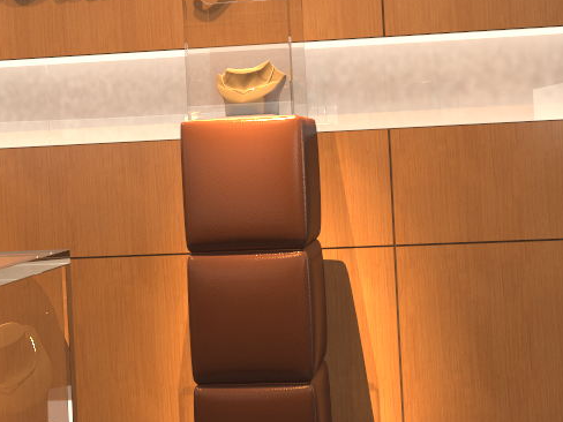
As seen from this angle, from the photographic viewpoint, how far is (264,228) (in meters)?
3.74

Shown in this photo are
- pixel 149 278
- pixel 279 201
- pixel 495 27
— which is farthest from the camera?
pixel 149 278

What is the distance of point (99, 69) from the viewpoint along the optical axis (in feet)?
15.2

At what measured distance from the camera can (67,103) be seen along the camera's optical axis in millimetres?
4676

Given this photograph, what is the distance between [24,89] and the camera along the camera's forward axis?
470 cm

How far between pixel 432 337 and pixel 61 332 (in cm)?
305

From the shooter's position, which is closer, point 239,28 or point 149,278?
point 239,28

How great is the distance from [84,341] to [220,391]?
113 centimetres

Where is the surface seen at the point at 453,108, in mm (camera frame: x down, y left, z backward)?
(-445, -752, -4418)

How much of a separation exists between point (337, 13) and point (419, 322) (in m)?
1.40

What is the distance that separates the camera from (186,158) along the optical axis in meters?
3.78

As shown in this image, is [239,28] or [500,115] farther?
[500,115]

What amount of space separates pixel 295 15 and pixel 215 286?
1075 mm

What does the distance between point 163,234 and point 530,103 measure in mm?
1726

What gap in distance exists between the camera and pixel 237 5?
148 inches

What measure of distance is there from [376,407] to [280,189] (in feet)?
4.33

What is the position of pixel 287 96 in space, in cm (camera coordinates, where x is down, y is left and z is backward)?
(-42, -2, -374)

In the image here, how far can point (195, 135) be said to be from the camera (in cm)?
376

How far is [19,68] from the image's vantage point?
470cm

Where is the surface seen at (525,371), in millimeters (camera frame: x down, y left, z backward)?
(695, -1057, -4440)

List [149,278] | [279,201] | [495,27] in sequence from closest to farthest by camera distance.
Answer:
1. [279,201]
2. [495,27]
3. [149,278]

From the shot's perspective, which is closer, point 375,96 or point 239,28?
point 239,28

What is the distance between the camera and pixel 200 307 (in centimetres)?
380
